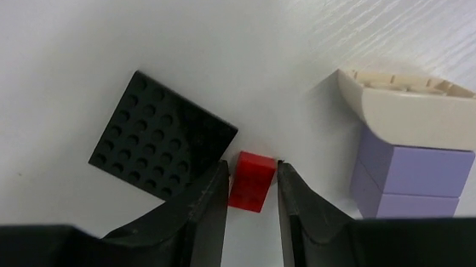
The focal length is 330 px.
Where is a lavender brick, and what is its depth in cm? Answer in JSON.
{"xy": [401, 170], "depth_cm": 12.0}
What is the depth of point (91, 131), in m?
0.142
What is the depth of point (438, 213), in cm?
12.8
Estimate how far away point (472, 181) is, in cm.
16.1
